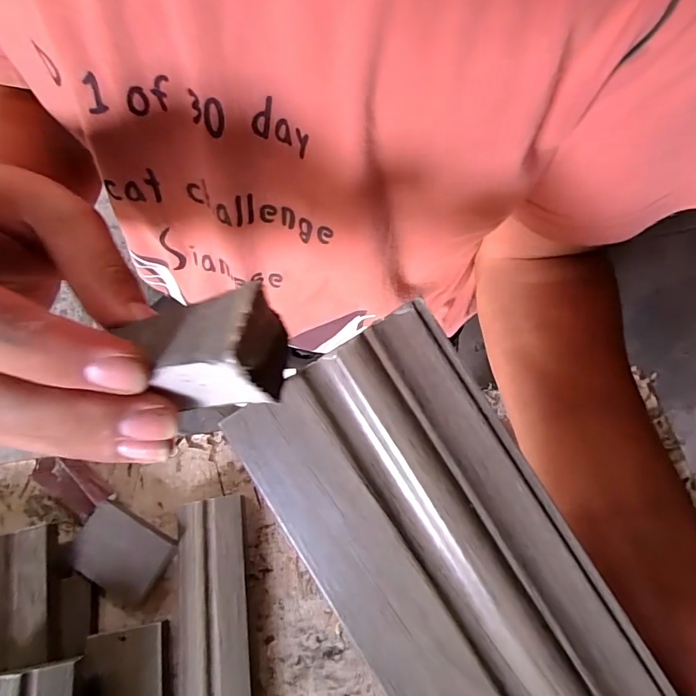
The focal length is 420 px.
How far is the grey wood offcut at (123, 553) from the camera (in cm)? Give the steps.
Opposite edges: (81, 527), (157, 582)
Real size: about 10.3 cm
Apparent size = sqrt((157 - 81)^2 + (582 - 527)^2) = 94 px
Distance from the camera = focal length * real size / apparent size = 420 * 10.3 / 94 = 46.0 cm
